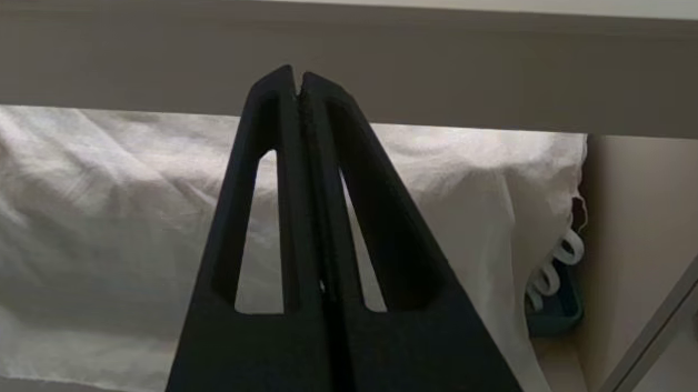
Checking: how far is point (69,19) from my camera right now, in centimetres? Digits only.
42.5

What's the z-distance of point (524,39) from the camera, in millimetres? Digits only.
454

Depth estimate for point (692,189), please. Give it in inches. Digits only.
25.9

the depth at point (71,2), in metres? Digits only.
0.415

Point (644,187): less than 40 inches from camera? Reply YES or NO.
YES

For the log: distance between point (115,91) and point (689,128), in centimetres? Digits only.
38.8

